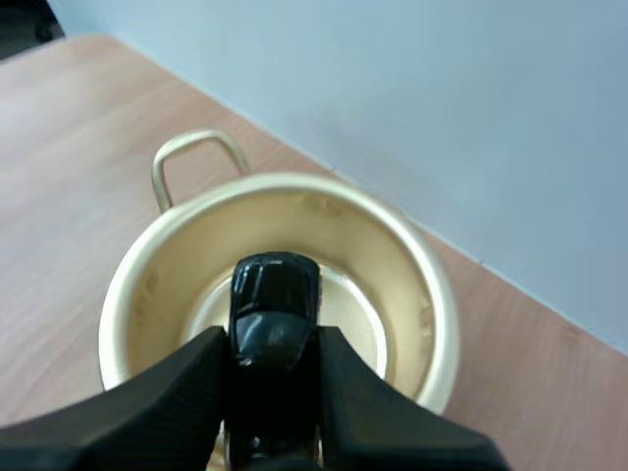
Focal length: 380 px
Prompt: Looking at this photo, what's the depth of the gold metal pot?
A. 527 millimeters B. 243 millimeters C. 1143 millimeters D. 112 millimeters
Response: B. 243 millimeters

